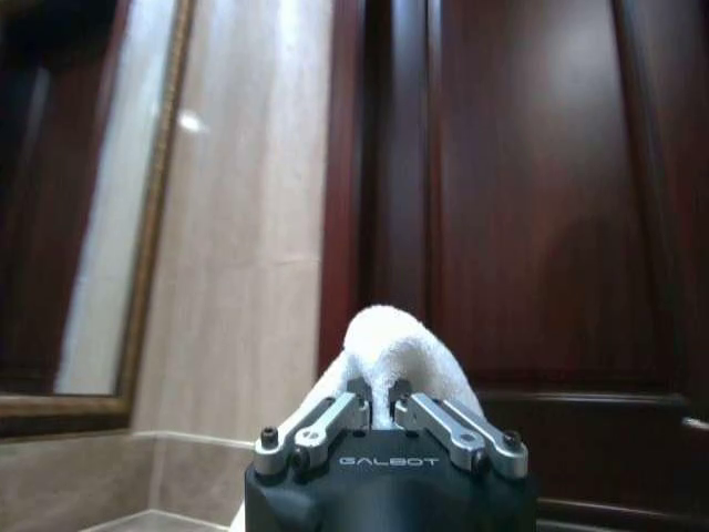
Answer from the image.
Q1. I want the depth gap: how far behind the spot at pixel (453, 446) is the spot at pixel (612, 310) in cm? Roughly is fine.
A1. 52 cm

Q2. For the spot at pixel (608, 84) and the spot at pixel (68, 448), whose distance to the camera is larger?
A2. the spot at pixel (608, 84)

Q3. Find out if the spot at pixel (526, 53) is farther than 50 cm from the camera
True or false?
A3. true

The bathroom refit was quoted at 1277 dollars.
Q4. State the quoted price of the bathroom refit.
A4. 1277 dollars

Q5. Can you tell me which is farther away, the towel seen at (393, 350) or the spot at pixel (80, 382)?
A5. the spot at pixel (80, 382)

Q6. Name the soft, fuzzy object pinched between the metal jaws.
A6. It is a white towel or similar cloth.

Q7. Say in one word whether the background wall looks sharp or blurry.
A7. Blurry

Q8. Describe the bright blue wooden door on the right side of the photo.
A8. The door isn't bright blue; it is dark reddish-brown with recessed panels.

